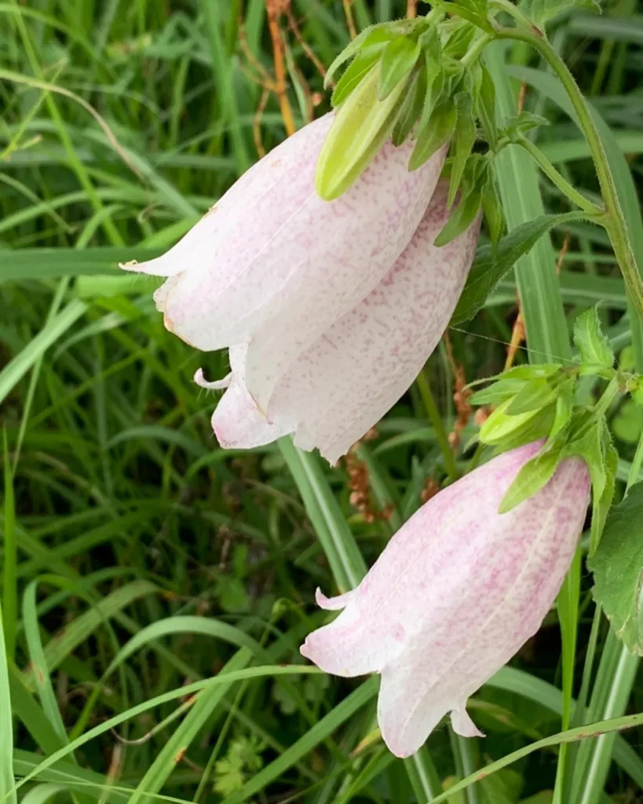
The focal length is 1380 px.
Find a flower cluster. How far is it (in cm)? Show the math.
Pixel: (346, 370)
Edge pixels: (274, 153), (476, 732)
Apparent span = sqrt((476 - 274)^2 + (732 - 153)^2) = 613 px
True span ≈ 8.8 cm
Distance = focal length * true span / apparent span = 1380 * 8.8 / 613 = 19.8 cm
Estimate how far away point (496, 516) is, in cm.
20.0
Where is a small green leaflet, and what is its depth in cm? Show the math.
Pixel: (502, 261)
Edge pixels: (451, 319), (578, 210)
Apparent span = sqrt((578 - 451)^2 + (319 - 210)^2) = 167 px
True span ≈ 2.5 cm
Distance = focal length * true span / apparent span = 1380 * 2.5 / 167 = 20.7 cm
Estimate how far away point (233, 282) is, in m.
0.19
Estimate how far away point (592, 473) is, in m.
0.20
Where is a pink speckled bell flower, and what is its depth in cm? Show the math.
Pixel: (316, 294)
Edge pixels: (212, 424), (443, 148)
Apparent span = sqrt((443 - 212)^2 + (424 - 148)^2) = 360 px
True span ≈ 4.9 cm
Distance = focal length * true span / apparent span = 1380 * 4.9 / 360 = 18.8 cm
